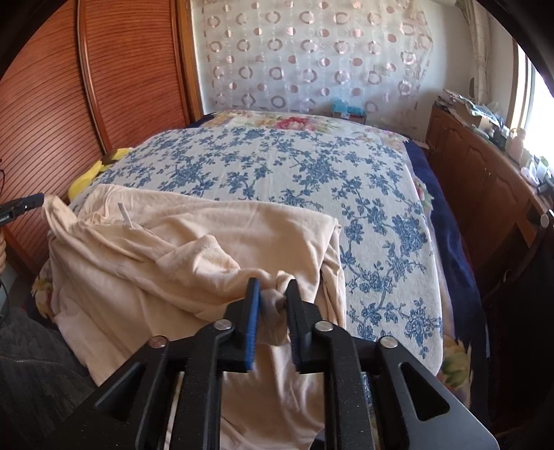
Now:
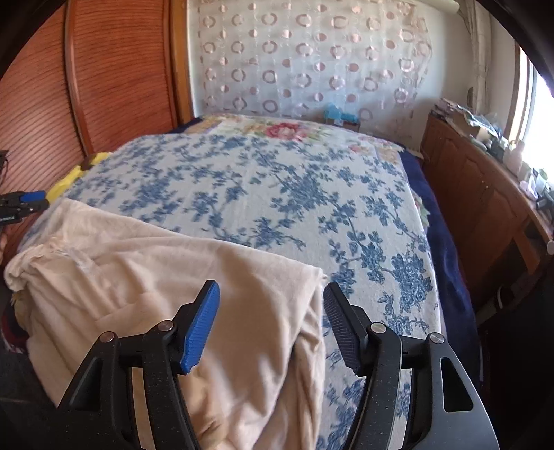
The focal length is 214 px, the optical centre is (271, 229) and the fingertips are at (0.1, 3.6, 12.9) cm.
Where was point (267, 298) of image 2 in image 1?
[299, 233]
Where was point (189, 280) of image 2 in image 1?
[235, 230]
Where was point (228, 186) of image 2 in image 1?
[255, 167]
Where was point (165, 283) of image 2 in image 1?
[215, 233]
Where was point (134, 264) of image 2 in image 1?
[186, 221]
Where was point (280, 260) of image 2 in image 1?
[307, 211]
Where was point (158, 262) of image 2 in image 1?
[208, 219]
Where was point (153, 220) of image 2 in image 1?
[193, 194]
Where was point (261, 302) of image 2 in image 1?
[295, 237]
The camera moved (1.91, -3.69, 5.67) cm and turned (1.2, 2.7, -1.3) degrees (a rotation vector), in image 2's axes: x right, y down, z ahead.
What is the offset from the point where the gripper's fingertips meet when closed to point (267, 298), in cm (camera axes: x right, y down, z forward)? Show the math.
Same point in image 1: (299, 233)
Lens distortion: small
Without the rotation = (299, 233) rotated by (-1.2, -2.7, 1.3) degrees = (289, 238)
Parallax in y = 238 - 298 = -60 px
Pixels from centre = 238 - 229 = 9 px
Depth = (focal length * move down - pixels from centre * move ahead) / parallax = (214 * (-3.69) - 9 * 5.67) / (-60) = (-789.66 - 51.03) / (-60) = -840.69 / (-60) = 14.0 cm
Right of the camera ~ -0.3 cm
Down from the camera ~ 4.7 cm
From the fingertips = (right, down, depth) - fingertips = (-0.3, 4.7, 14.0) - (0.1, 3.6, 12.9) = (-0.4, 1.1, 1.1) cm
Between the fingers? maybe
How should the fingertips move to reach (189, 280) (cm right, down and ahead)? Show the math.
Same point in image 1: (235, 230)
Lens distortion: too large to triangulate
Estimated depth ~ 15.9 cm
Right of the camera ~ -6.6 cm
Down from the camera ~ 4.1 cm
From the fingertips = (right, down, depth) - fingertips = (-6.6, 4.1, 15.9) - (0.1, 3.6, 12.9) = (-6.7, 0.5, 3.0) cm
Between the fingers? no
